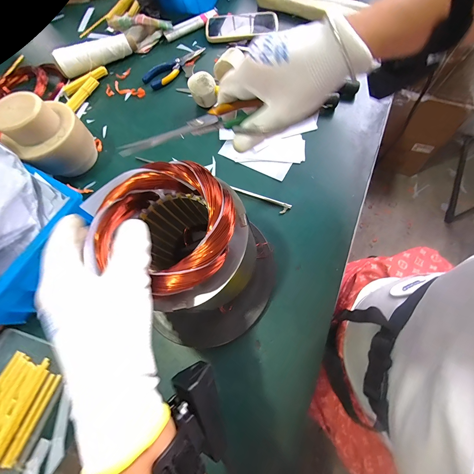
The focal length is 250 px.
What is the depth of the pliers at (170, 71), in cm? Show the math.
Edge pixels: (150, 86), (205, 48)
Real size parallel to the image plane ≈ 14.8 cm
Size in the image = √((205 - 150)² + (86 - 48)²) = 67 px
Distance = focal length · real size / size in the image = 250 · 14.8 / 67 = 55.2 cm
